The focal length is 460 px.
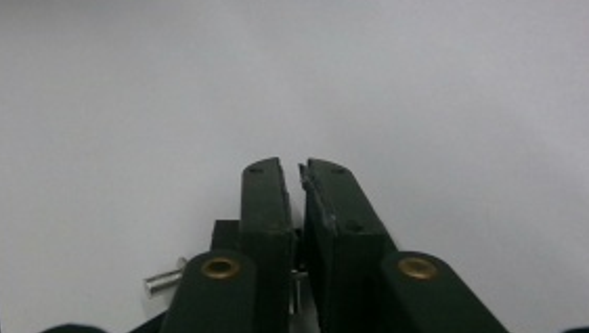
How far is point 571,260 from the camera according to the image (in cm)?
10.9

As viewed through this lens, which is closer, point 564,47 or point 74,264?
point 74,264

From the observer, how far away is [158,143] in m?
0.132

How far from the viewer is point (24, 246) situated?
11.8 centimetres

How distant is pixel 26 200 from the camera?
125mm

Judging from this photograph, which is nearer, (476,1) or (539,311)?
(539,311)

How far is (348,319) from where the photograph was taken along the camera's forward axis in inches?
3.03

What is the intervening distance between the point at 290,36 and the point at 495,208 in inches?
3.18

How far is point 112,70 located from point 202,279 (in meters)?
0.107

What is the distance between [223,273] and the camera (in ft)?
0.222

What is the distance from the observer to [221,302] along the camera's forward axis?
6.1cm

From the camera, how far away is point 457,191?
0.392 ft

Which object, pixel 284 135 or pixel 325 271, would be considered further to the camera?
pixel 284 135

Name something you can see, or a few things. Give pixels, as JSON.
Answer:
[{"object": "small metal screw", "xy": [166, 281]}]

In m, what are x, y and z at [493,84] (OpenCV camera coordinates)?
(0.057, -0.023, 0.135)

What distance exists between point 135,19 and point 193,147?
0.062 meters

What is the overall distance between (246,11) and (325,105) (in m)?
0.050

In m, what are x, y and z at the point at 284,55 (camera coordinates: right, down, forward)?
(-0.004, -0.036, 0.146)
